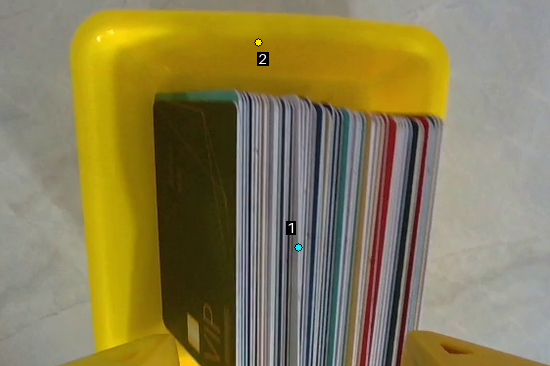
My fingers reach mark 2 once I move 0.8 cm left, 6.8 cm up and 3.7 cm forward.
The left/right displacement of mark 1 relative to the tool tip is 0.2 cm right.
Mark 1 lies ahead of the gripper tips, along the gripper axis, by 1.6 cm.
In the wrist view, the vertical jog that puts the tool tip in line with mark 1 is 2.1 cm up.
